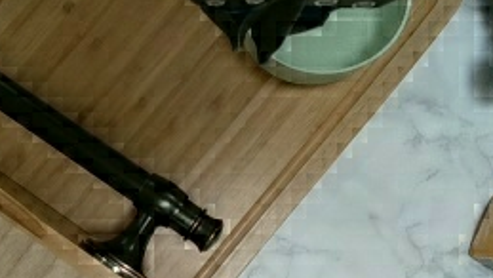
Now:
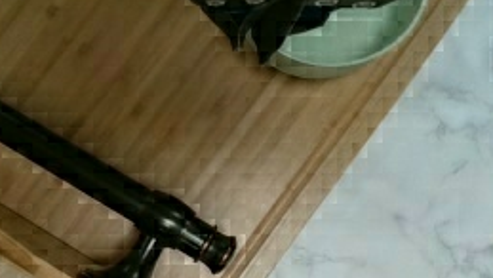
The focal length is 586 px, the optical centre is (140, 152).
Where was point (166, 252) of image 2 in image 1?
[160, 232]
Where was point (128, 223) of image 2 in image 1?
[127, 203]
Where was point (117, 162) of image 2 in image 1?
[121, 147]
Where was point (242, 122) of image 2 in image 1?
[237, 120]
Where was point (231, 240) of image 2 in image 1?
[218, 223]
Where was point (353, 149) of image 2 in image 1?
[337, 149]
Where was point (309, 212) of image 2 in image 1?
[292, 205]
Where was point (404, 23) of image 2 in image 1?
[388, 38]
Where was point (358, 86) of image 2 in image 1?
[345, 94]
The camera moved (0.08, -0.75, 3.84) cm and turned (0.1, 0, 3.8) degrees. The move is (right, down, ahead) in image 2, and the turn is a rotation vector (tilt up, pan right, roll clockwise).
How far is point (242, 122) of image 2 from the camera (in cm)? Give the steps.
Match in image 1: (237, 120)
Lens distortion: small
Without the rotation = (237, 120) rotated by (-0.1, 0, -3.8) degrees = (235, 115)
Parallax in x = 235 - 242 = -7 px, too small to triangulate
Estimated depth ≈ 40.8 cm
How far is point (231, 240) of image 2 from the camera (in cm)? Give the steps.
Match in image 1: (218, 223)
Lens distortion: small
Without the rotation = (218, 223) rotated by (-0.1, 0, -3.8) degrees = (223, 219)
Parallax in y = 219 - 240 = -21 px
Pixels from centre = 219 - 152 = 67 px
Depth = (focal length × move down - pixels from centre × move ahead) / parallax = (586 × (-0.75) - 67 × 3.84) / (-21) = (-439.5 - 257.28) / (-21) = -696.78 / (-21) = 33.2 cm
